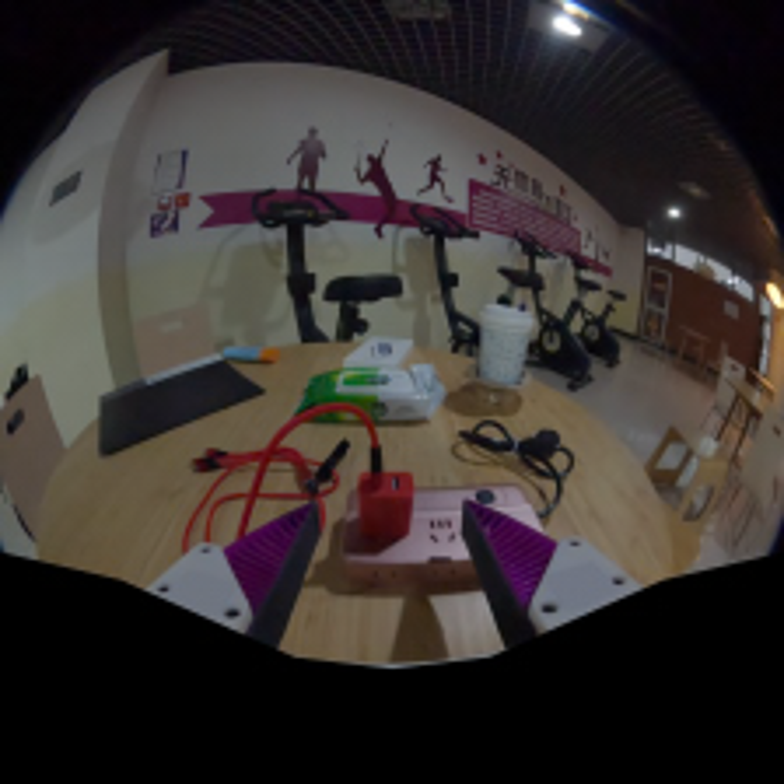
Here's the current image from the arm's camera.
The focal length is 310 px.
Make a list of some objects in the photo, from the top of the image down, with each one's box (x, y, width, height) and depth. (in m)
exercise bike: [252, 189, 150, 154], 1.013 m
exercise bike: [410, 203, 70, 154], 1.852 m
exercise bike: [497, 234, 95, 158], 2.733 m
exercise bike: [567, 252, 59, 116], 3.382 m
wooden chair: [133, 301, 84, 77], 1.028 m
white plastic cup: [480, 304, 56, 81], 0.432 m
white box: [343, 336, 70, 32], 0.632 m
black notebook: [98, 360, 164, 95], 0.347 m
green wet wipes pack: [298, 364, 146, 60], 0.418 m
black cable: [458, 420, 116, 98], 0.334 m
red cable: [182, 448, 158, 105], 0.311 m
red charger: [357, 472, 56, 67], 0.194 m
pink power strip: [343, 486, 199, 106], 0.194 m

